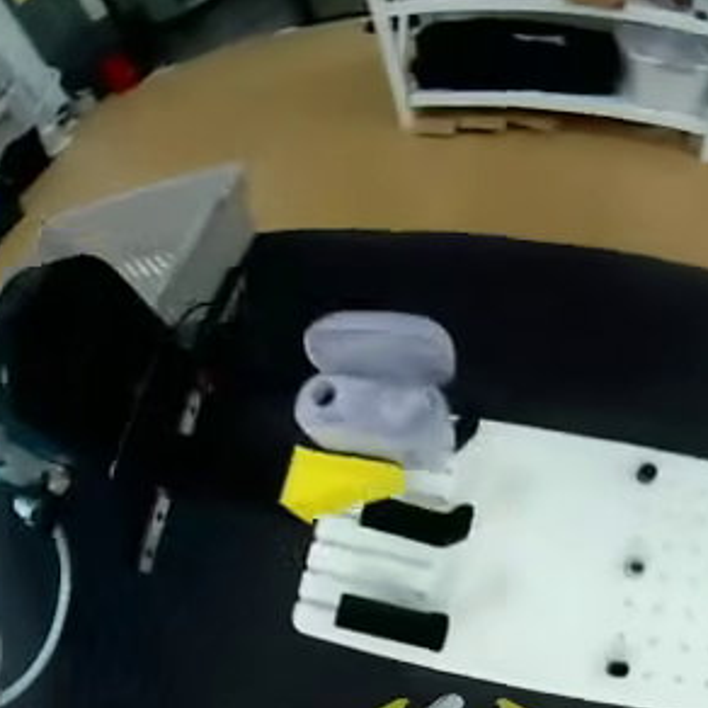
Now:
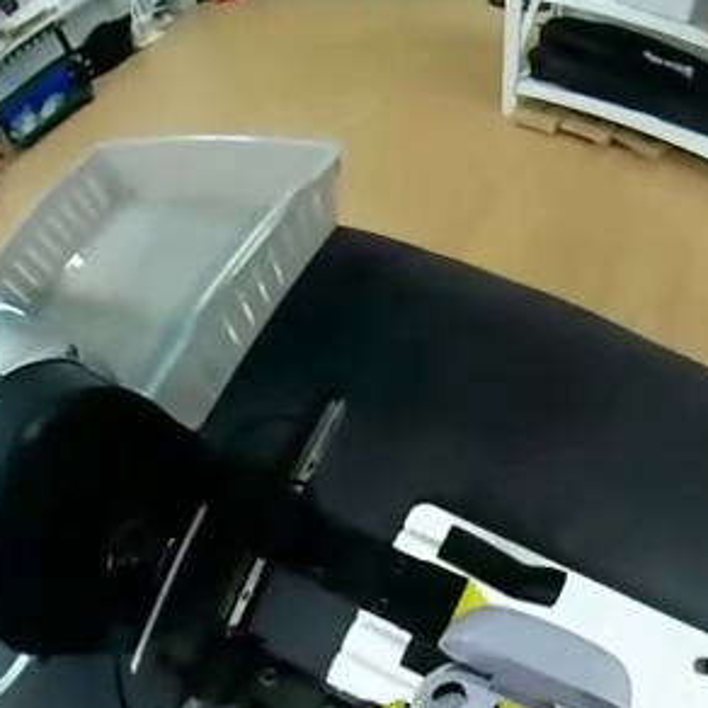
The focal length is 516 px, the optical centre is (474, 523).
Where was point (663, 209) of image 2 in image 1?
[572, 172]
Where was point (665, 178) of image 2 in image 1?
[568, 145]
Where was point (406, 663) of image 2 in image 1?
[364, 520]
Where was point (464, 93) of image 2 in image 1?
[363, 118]
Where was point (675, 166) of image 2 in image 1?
[574, 132]
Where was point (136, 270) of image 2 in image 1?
hidden
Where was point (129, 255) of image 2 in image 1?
hidden
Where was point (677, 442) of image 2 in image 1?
[570, 305]
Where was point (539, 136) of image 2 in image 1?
[442, 140]
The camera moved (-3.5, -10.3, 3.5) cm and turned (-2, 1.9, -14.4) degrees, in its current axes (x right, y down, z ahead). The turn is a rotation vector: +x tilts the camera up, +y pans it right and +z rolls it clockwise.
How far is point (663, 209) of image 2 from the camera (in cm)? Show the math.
Same point in image 1: (572, 172)
Lens distortion: too large to triangulate
Depth ~ 132.7 cm
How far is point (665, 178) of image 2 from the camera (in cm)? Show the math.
Same point in image 1: (568, 145)
Lens distortion: too large to triangulate
Depth ~ 137.1 cm
